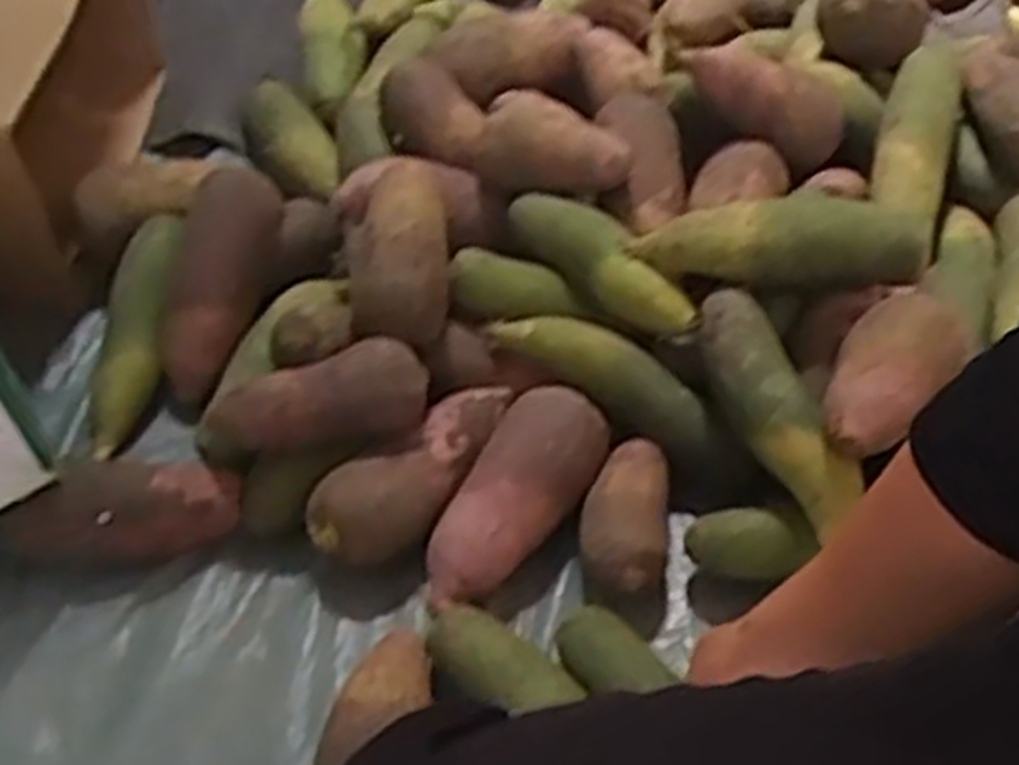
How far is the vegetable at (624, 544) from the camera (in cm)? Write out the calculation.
Opposite edges: (631, 438), (631, 624)
Real span ≈ 12.8 cm
Span in pixels = 624 − 438 = 186 px
Focal length ≈ 1130 px
Distance = focal length × real span / span in pixels = 1130 × 12.8 / 186 = 77.8 cm
